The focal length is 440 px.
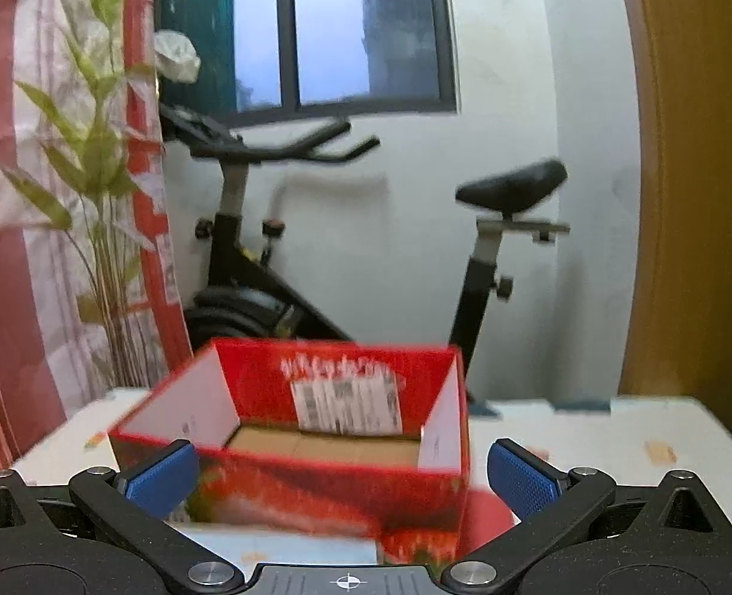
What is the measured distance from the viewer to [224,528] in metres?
0.31

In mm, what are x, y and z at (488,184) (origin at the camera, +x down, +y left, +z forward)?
(-235, -253, 874)

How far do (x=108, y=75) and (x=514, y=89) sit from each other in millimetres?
985

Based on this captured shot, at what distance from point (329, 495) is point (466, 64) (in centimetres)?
115.5

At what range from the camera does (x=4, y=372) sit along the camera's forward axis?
456mm

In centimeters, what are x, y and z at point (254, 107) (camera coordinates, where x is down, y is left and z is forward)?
(-64.2, 36.3, 136.5)

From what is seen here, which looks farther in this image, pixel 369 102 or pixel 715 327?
pixel 369 102

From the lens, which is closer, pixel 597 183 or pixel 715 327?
pixel 715 327

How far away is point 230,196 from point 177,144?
460 millimetres

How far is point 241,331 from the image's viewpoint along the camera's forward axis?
3.417 feet

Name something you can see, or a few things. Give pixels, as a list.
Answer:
- window [340,11]

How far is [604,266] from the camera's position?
815mm

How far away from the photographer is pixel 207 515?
0.34 meters

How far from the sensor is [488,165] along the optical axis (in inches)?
45.22

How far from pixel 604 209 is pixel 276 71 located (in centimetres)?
108.7

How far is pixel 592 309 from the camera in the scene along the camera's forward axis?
88.3 cm

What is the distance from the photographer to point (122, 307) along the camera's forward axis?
2.406 ft

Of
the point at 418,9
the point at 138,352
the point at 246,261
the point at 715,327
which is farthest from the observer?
the point at 418,9
